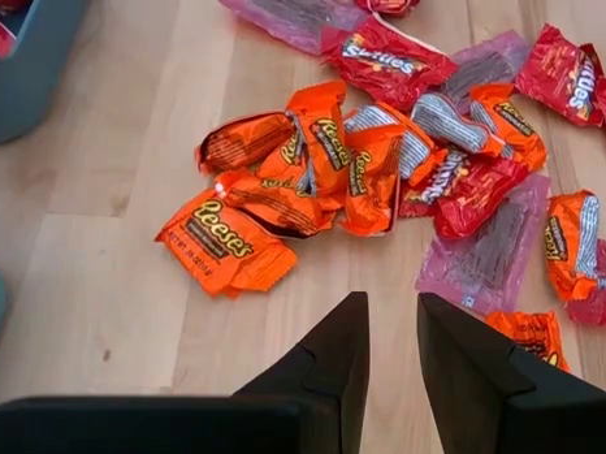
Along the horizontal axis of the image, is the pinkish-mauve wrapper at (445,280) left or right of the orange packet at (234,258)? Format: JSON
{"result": "right"}
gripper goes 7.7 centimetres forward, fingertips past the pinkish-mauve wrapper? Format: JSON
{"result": false}
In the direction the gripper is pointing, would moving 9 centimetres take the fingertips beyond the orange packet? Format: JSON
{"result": false}
